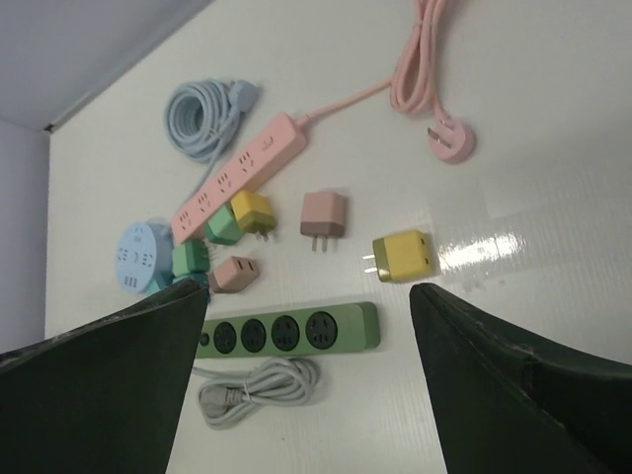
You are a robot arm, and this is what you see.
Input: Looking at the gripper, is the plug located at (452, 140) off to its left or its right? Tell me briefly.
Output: Right, no doubt.
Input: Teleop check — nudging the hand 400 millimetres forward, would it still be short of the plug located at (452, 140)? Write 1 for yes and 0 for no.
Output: 0
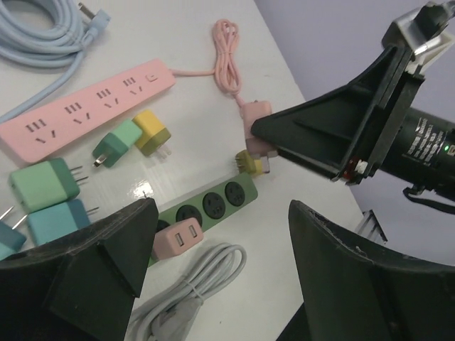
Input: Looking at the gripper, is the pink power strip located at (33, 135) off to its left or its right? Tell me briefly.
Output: Left, no doubt.
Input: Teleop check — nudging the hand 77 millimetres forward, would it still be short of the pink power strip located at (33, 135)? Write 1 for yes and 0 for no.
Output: 1
